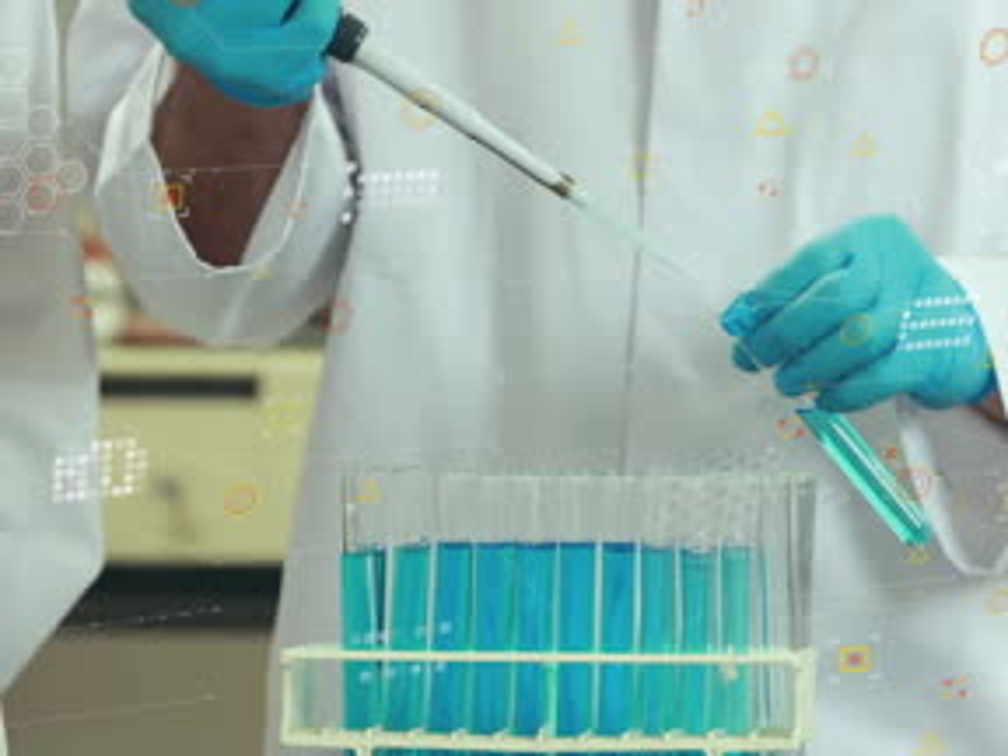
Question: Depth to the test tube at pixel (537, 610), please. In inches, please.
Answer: About 48.5 inches

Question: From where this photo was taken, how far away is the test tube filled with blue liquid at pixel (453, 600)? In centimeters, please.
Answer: About 123.1 centimeters

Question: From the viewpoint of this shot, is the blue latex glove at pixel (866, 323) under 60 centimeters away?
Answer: Nope

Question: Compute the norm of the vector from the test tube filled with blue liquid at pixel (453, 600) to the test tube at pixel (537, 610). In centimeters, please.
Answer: About 3.6 centimeters

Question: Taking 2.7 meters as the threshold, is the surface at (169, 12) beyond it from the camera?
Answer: Nope

